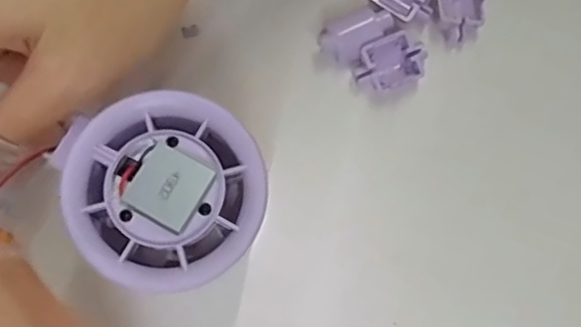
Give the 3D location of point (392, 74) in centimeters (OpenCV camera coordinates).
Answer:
(4.0, -3.5, 24.1)

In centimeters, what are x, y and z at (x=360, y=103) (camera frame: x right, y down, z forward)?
(2.8, -2.4, 24.2)

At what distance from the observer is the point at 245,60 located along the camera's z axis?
0.24 m

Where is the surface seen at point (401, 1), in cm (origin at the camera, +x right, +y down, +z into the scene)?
(4.5, -6.6, 24.7)

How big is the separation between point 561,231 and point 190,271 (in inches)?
5.47

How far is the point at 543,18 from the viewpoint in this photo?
0.25m

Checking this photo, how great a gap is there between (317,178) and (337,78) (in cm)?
4.1

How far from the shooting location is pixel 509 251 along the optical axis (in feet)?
0.75

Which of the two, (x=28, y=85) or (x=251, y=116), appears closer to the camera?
(x=28, y=85)

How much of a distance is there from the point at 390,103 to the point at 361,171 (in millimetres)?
29

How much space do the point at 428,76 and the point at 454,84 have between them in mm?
11

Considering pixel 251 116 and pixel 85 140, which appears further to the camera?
pixel 251 116

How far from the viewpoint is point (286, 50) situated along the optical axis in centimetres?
24.8

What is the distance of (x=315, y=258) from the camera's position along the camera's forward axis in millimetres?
233

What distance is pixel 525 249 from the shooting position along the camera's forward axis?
0.749ft

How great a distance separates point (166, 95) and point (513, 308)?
144mm

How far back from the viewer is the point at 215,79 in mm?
241

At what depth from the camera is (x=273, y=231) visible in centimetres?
23.2

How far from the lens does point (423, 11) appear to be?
9.58 inches

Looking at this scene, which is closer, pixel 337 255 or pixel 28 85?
pixel 28 85
